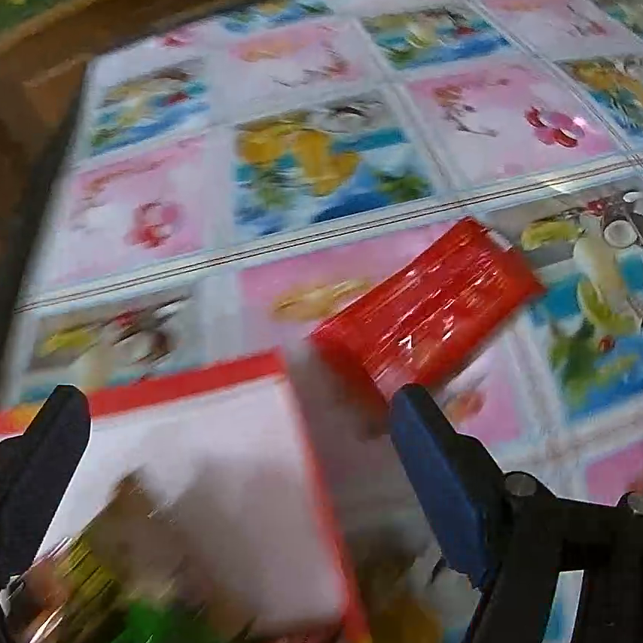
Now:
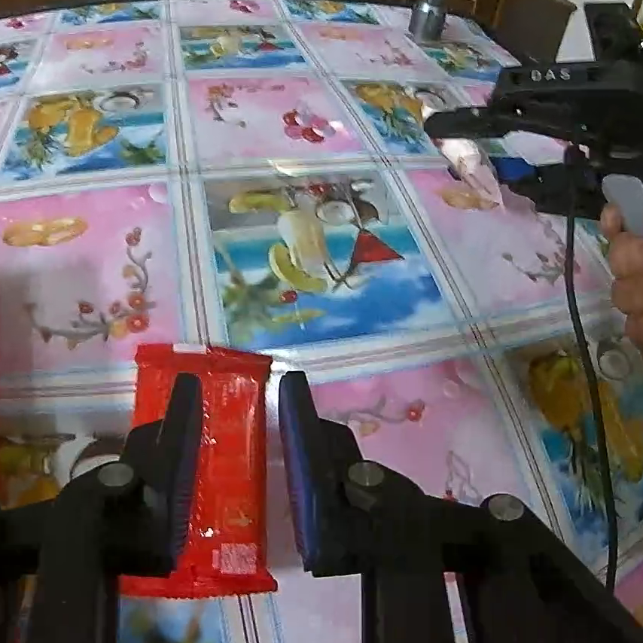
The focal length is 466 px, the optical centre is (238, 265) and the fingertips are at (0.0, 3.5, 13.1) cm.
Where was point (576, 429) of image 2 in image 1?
out of view
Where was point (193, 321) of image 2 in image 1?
[528, 390]
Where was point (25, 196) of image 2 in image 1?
[285, 255]
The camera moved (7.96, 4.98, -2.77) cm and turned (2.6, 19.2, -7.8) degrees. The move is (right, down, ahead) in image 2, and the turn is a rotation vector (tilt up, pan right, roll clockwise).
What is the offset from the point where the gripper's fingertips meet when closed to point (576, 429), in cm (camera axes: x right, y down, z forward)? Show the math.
In image 1: out of view, so can't triangulate
Estimated depth ≈ 18.8 cm
Right of the camera ≈ 18.1 cm
Down from the camera ≈ 8.8 cm
Offset = (right, down, depth) - fingertips = (18.1, 8.8, 18.8) - (0.0, 3.5, 13.1) = (18.1, 5.3, 5.7) cm
If I closed now, would that point be between the fingertips? no
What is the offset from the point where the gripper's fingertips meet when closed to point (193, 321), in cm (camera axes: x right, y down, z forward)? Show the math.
In image 1: (528, 390)
Lens distortion: too large to triangulate
Estimated depth ≈ 23.0 cm
Right of the camera = (x - centre x) * depth / focal length = (193 - 238) * 23.0 / 466 = -2.2 cm
Down from the camera = (y - centre y) * depth / focal length = (321 - 265) * 23.0 / 466 = 2.8 cm
Offset = (right, down, depth) - fingertips = (-2.2, 2.8, 23.0) - (0.0, 3.5, 13.1) = (-2.2, -0.7, 9.9) cm
If I closed now, would that point be between the fingertips? no
